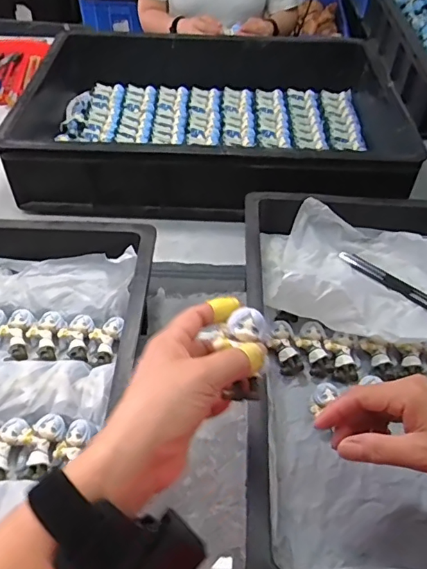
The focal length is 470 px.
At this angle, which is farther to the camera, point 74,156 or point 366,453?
point 74,156

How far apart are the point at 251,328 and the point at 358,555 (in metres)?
0.23

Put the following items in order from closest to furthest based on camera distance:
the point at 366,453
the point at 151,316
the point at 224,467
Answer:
1. the point at 366,453
2. the point at 224,467
3. the point at 151,316

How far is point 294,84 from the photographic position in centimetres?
85.9

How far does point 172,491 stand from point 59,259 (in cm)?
30.2

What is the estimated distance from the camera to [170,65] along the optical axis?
87.9 cm

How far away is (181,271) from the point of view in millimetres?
647

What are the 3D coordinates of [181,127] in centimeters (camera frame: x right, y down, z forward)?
(-5.5, -27.5, 82.4)

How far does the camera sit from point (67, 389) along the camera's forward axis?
1.575 feet

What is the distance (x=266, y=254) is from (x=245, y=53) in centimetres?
43.8

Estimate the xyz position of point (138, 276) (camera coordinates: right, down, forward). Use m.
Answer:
(-0.080, -0.008, 0.510)

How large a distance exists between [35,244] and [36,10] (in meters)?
2.00

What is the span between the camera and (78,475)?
0.23 m

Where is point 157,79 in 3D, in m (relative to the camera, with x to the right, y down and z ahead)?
(-0.106, -0.391, 0.897)

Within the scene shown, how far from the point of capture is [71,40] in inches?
33.85

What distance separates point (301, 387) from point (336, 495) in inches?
4.35

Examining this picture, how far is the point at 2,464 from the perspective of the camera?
43.1 cm

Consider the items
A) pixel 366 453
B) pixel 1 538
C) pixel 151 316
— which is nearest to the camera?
pixel 1 538

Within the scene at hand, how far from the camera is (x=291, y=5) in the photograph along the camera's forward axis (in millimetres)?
1108

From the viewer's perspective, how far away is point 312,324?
0.53 metres

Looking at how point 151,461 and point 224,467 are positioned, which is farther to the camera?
point 224,467

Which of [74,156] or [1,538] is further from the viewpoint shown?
[74,156]

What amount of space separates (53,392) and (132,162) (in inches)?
13.03
